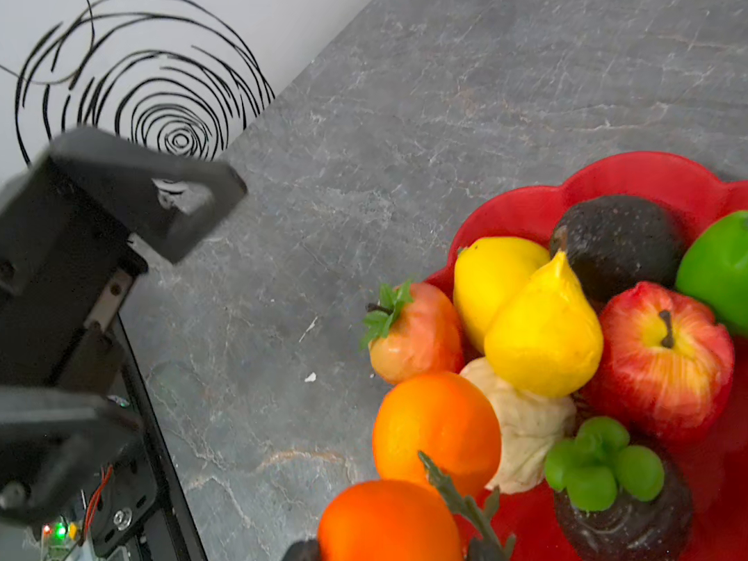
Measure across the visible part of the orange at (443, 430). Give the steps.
Physical size ≈ 4.3 cm
Edge pixels: (376, 417), (501, 443)
Apparent size = √((501 − 376)² + (443 − 417)²) = 128 px
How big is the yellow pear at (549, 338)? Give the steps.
Physical size ≈ 4.9 cm
Edge pixels: (510, 383), (585, 299)
Apparent size = √((585 − 510)² + (383 − 299)²) = 113 px
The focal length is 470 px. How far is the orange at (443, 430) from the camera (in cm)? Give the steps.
Depth = focal length × physical size / apparent size = 470 × 4.3 / 128 = 15.8 cm
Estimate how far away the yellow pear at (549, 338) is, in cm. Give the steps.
Depth = focal length × physical size / apparent size = 470 × 4.9 / 113 = 20.4 cm
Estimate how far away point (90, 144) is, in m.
0.184
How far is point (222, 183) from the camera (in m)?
0.178
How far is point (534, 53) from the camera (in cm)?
44.8
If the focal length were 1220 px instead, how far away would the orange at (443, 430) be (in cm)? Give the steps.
Depth = focal length × physical size / apparent size = 1220 × 4.3 / 128 = 41.0 cm
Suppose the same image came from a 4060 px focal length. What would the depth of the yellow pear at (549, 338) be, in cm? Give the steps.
Depth = focal length × physical size / apparent size = 4060 × 4.9 / 113 = 176.1 cm
